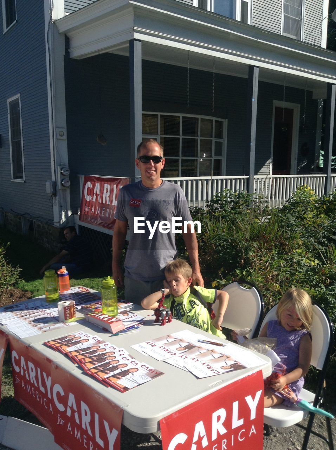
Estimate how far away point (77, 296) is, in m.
3.258
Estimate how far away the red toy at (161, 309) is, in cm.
259.0
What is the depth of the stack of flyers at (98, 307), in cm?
289.5
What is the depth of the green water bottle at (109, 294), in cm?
270.9
